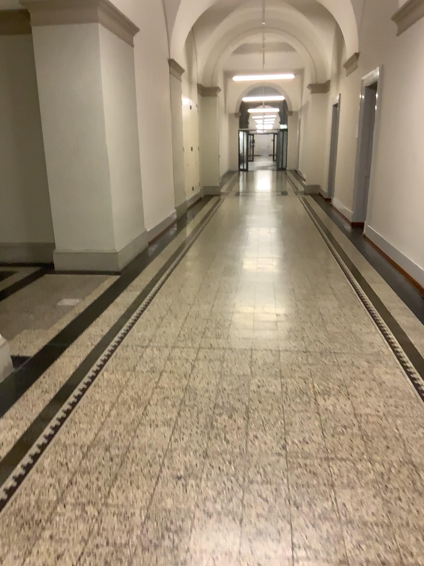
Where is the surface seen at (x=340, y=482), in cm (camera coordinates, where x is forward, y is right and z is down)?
(215, 59, 94)

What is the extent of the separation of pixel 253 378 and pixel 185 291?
6.35 ft

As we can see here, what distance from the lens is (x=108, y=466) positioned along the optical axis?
7.47 feet

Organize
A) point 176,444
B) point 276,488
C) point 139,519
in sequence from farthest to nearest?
point 176,444 → point 276,488 → point 139,519

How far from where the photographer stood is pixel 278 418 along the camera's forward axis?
264 cm

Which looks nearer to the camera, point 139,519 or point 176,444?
point 139,519

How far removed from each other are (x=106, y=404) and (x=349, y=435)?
55.0 inches

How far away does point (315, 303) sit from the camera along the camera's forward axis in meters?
4.47

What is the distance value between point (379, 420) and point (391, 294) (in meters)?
2.26

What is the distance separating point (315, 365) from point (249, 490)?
1320 mm

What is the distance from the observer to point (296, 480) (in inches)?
85.4

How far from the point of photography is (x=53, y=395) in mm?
2912

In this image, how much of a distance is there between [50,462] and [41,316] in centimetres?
215

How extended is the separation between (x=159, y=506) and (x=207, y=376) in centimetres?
118

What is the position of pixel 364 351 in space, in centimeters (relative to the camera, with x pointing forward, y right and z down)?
(344, 112, 55)

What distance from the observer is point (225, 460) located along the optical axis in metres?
2.31

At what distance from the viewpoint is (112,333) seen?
12.6 ft

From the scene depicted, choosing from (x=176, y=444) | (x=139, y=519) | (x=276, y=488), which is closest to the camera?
(x=139, y=519)

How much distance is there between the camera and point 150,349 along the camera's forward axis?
355cm

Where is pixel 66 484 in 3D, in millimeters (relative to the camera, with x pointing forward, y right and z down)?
(2160, -665, 951)

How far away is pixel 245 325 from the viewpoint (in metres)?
3.99
